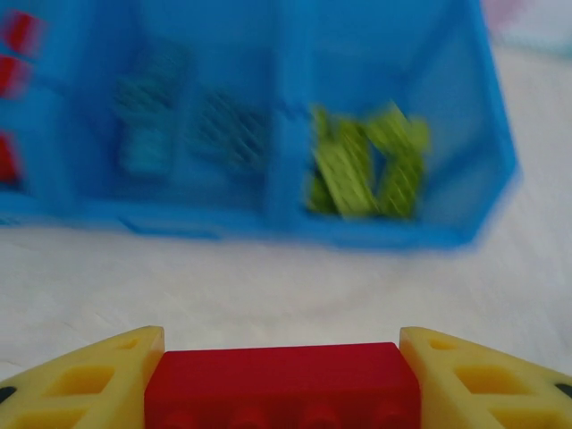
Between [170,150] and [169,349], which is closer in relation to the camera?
[169,349]

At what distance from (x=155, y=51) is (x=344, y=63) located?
200 millimetres

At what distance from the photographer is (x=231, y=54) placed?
36.9cm

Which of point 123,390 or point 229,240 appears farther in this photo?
point 229,240

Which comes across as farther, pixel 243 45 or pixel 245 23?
pixel 243 45

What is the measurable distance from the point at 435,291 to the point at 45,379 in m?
0.310

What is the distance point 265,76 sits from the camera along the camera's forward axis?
0.365 metres

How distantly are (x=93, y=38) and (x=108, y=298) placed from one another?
19.3cm

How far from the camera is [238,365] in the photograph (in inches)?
3.03

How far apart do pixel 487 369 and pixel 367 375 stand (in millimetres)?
23

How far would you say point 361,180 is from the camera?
30.7 cm

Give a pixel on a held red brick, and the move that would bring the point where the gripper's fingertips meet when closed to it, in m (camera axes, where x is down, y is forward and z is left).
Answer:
(281, 388), offset (-0.001, -0.023, 0.001)

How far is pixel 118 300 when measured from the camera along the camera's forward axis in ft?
0.902

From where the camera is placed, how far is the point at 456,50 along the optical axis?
0.295m

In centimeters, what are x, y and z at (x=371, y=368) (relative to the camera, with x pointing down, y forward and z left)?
(3.3, 7.6, -2.0)

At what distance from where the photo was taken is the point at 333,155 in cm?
30.7

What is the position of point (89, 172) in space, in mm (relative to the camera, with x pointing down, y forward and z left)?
(-32, 254, 139)

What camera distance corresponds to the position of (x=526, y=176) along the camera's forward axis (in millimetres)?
370
